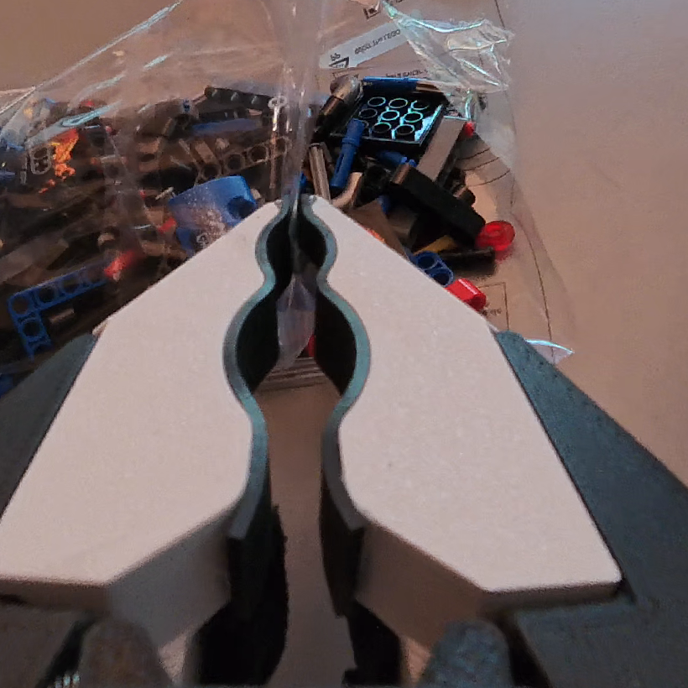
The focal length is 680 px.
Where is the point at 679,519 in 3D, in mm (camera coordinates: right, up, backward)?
(34, -17, -74)

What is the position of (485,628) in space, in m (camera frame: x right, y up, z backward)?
(0.012, -0.024, -0.064)

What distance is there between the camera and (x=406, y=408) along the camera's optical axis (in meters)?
0.085

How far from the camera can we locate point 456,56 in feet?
0.796

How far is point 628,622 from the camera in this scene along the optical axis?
2.59 inches

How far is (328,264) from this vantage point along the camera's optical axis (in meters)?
0.111

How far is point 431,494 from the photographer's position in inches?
2.95

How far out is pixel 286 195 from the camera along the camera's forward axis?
0.408 feet

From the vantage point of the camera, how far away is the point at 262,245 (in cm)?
11.4

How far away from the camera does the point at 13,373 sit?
20.5 cm

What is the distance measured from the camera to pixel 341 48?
0.840ft
